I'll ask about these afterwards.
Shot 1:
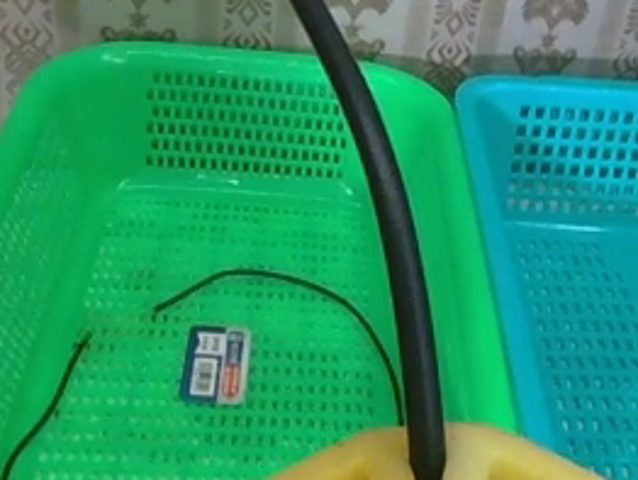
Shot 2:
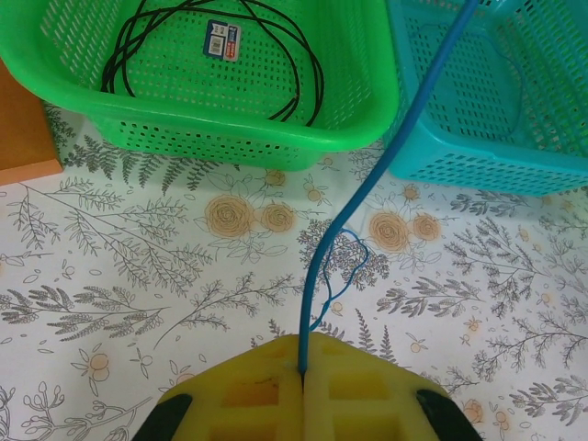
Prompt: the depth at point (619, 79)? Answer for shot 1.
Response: 68.3 centimetres

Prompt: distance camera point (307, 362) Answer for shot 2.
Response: 7.6 centimetres

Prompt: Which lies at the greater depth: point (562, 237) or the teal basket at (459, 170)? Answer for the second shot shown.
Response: point (562, 237)

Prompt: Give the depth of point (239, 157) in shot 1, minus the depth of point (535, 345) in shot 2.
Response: 33.5 centimetres

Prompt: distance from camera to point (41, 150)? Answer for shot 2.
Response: 26.3 centimetres

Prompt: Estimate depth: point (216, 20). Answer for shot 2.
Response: 38.0 centimetres

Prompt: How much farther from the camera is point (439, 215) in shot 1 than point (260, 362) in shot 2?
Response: 46.9 centimetres

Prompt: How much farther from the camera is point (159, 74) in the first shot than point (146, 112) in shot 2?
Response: 41.8 centimetres

